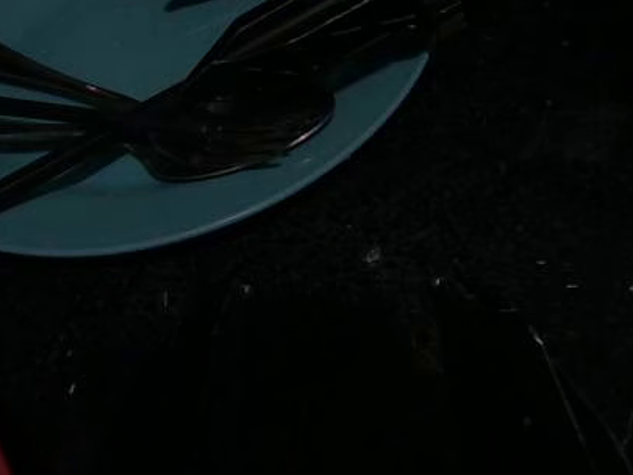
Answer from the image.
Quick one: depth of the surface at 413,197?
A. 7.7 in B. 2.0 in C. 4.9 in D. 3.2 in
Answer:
A. 7.7 in
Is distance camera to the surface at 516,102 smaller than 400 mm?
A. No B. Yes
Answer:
B. Yes
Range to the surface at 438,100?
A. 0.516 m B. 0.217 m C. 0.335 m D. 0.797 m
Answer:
B. 0.217 m
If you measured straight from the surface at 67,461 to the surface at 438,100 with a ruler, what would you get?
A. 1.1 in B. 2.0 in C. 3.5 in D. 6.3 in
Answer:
D. 6.3 in
